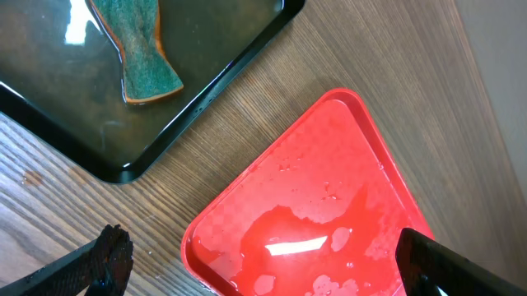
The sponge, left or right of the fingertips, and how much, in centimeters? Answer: The side offset from the fingertips to the sponge works out to 10.8cm left.
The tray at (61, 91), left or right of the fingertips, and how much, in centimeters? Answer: The side offset from the fingertips to the tray at (61, 91) works out to 17.4cm left.
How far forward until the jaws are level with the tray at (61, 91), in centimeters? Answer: Counting only the direction the gripper points, the tray at (61, 91) is ahead of the jaw tips by 15.5cm.
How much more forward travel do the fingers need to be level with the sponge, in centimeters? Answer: In the pointing direction, the distance still to close between the jaws and the sponge is 16.7cm.
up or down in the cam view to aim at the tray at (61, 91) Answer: To face the tray at (61, 91) head-on, the arm should shift in its camera frame up.
